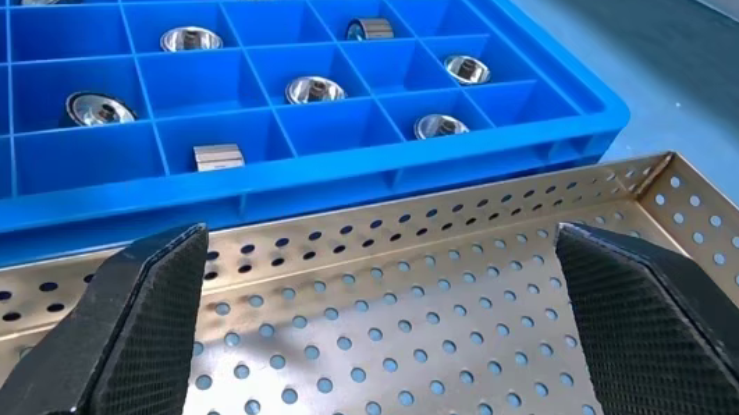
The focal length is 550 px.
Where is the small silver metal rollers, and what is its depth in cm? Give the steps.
Location: (316, 89)
Opposite edges: (285, 90), (343, 90)
Apparent size = 343 - 285 = 58 px
Physical size ≈ 3.1 cm
Depth = focal length × physical size / apparent size = 550 × 3.1 / 58 = 29.4 cm
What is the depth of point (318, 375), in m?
0.217
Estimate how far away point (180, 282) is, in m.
0.086
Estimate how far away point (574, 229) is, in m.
0.096
